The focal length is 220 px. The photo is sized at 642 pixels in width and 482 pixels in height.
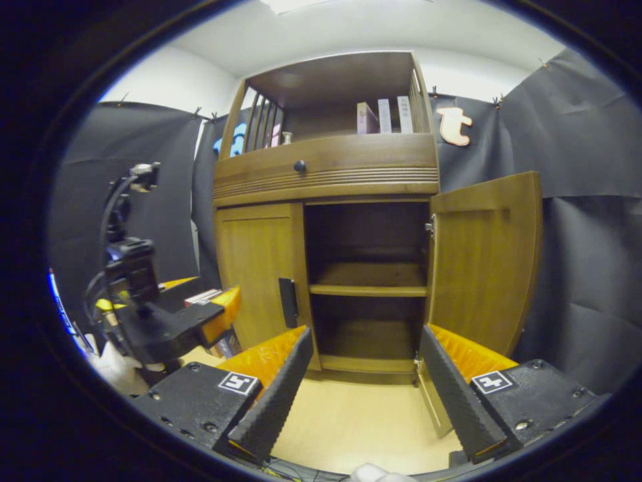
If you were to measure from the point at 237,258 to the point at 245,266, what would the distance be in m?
0.04

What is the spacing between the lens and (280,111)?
33.06 inches

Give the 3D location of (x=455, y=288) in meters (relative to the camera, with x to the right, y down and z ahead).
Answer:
(0.200, 0.082, 0.267)

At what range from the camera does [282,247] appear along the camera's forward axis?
0.49 meters

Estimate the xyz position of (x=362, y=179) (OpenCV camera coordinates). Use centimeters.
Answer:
(7.8, -14.0, 40.1)

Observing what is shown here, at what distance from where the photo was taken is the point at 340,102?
29.57 inches

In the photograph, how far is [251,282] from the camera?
531 mm

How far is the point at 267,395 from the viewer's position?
2.63 inches

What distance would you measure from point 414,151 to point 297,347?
16.54 inches

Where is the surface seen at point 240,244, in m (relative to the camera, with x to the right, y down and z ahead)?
(-0.209, 0.009, 0.523)

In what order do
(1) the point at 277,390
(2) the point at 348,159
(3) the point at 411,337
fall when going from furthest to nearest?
(3) the point at 411,337
(2) the point at 348,159
(1) the point at 277,390

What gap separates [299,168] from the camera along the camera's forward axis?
0.43 m

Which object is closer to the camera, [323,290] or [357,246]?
[323,290]

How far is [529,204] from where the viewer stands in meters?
0.10

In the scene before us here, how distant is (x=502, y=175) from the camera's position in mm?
751

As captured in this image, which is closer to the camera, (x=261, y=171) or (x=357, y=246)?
(x=261, y=171)

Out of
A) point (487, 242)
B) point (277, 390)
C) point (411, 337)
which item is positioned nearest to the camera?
point (277, 390)

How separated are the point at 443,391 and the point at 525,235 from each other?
0.15 m

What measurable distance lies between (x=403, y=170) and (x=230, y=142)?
511 mm

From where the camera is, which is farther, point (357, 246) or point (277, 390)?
point (357, 246)

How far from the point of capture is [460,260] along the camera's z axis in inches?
10.00

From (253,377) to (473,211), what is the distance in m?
0.28

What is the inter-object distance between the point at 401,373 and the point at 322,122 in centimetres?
109.8
